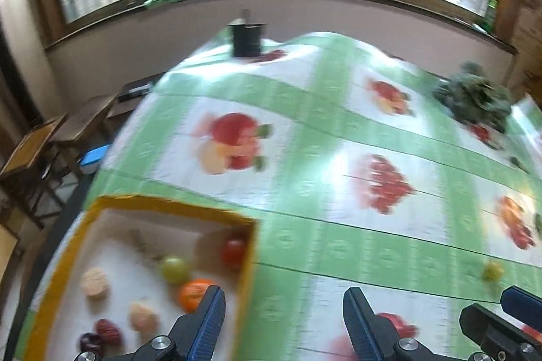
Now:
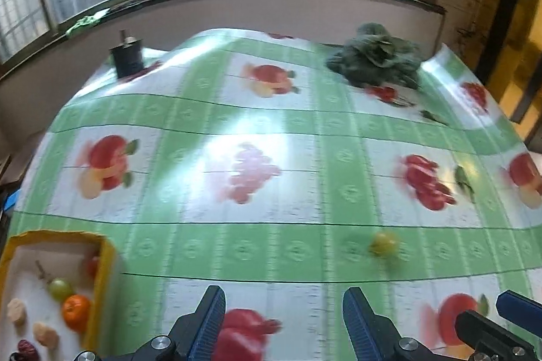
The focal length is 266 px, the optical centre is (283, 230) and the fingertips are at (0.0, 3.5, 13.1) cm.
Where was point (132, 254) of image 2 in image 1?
[268, 244]
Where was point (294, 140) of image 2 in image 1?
[419, 163]
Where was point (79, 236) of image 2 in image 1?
[214, 213]
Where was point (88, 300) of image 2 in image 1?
[219, 287]
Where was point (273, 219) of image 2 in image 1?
[411, 234]
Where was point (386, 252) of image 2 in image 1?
[493, 278]
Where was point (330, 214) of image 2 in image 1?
[453, 238]
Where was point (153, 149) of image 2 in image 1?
[286, 139]
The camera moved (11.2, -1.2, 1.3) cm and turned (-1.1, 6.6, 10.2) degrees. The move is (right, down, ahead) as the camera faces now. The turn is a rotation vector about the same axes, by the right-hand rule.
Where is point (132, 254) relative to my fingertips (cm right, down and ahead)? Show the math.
In image 1: (268, 244)
Lens distortion: too large to triangulate
Estimated depth ≈ 23.7 cm
Right of the camera ≈ -15.2 cm
Down from the camera ≈ 2.5 cm
From the fingertips = (right, down, depth) - fingertips = (-15.2, 2.5, 23.7) - (0.0, 3.5, 13.1) = (-15.2, -1.0, 10.6) cm
Between the fingers? no
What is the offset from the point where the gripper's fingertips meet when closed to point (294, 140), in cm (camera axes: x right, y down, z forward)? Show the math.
In image 1: (419, 163)
Lens distortion: too large to triangulate
Estimated depth ≈ 31.6 cm
Right of the camera ≈ 1.4 cm
Down from the camera ≈ -11.1 cm
From the fingertips = (right, down, depth) - fingertips = (1.4, -11.1, 31.6) - (0.0, 3.5, 13.1) = (1.4, -14.6, 18.5) cm
Between the fingers? no
